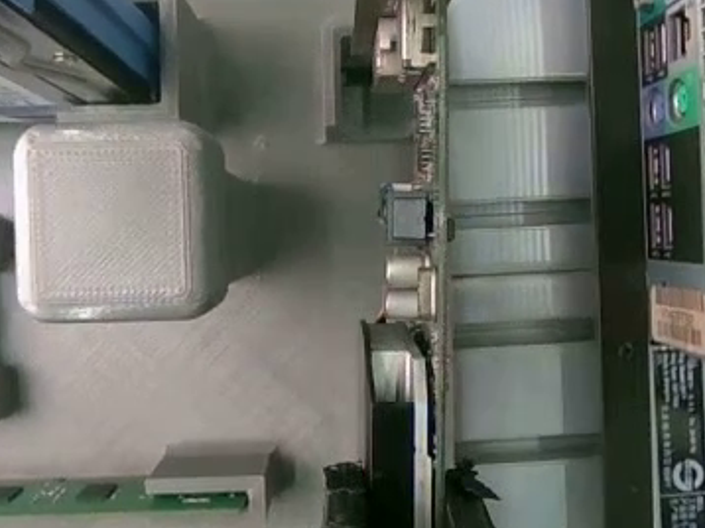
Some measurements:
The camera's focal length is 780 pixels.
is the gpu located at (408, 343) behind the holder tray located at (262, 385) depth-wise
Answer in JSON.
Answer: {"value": false}
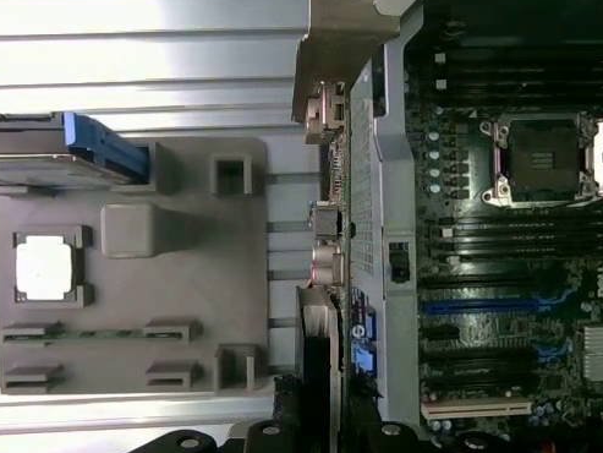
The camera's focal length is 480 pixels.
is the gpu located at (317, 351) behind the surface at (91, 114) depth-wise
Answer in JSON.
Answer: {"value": false}
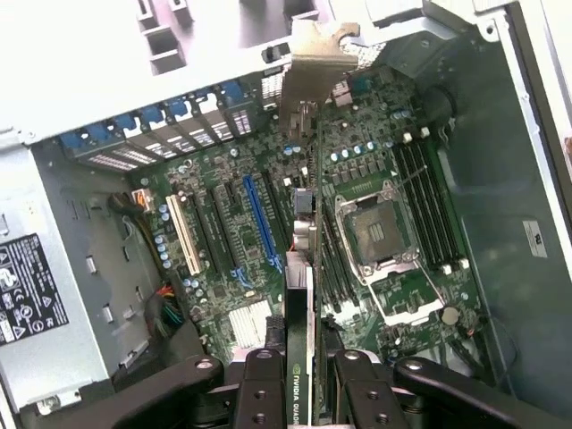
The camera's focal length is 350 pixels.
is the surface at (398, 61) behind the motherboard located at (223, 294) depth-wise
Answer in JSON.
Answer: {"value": false}
